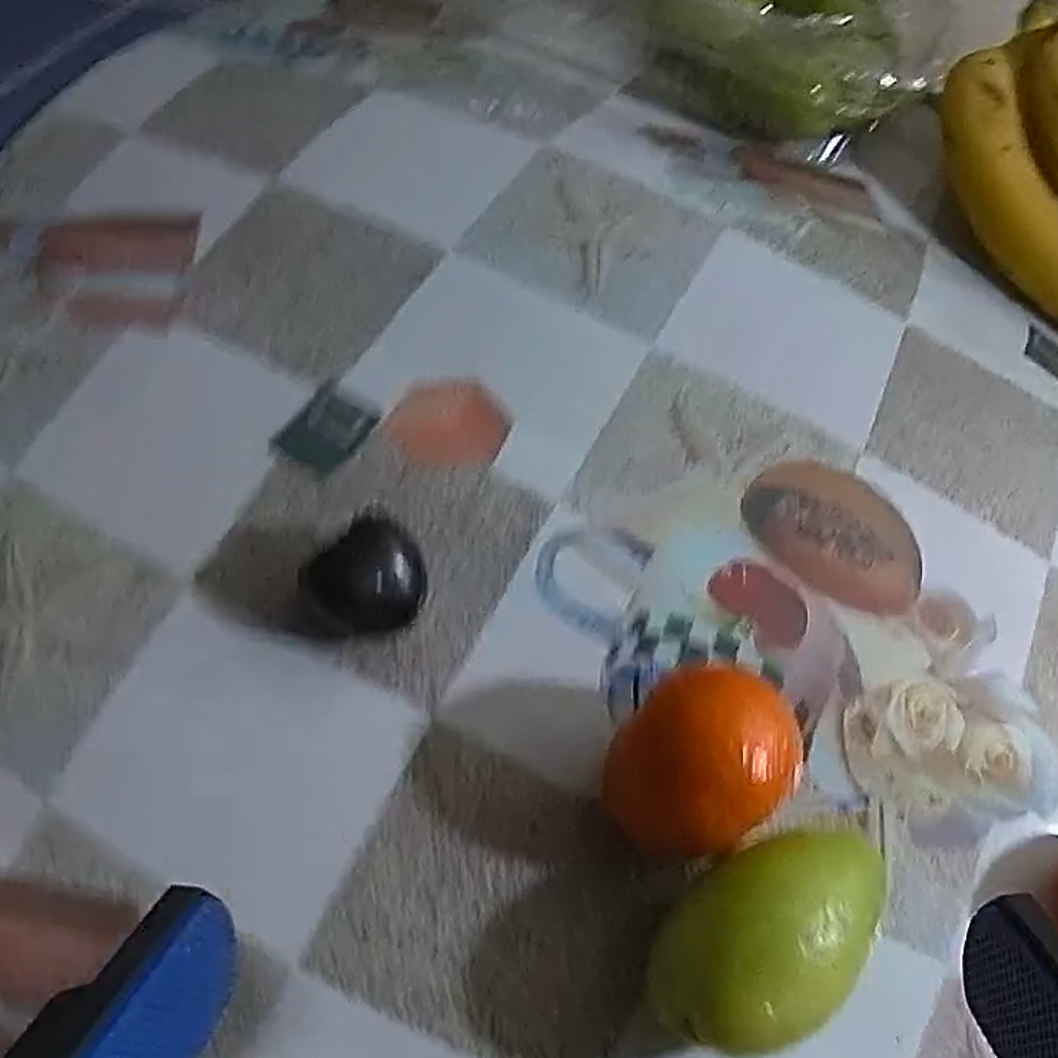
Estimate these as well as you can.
Input: Which of the dark fruit at x=365, y=580 or the orange at x=700, y=768 would come nearer the other if slid rightward in the camera's view?
Output: The dark fruit.
Input: Suppose the dark fruit at x=365, y=580 stays put and the orange at x=700, y=768 is blown toward it. Would the orange at x=700, y=768 drift to the right in the photo?
Output: No.
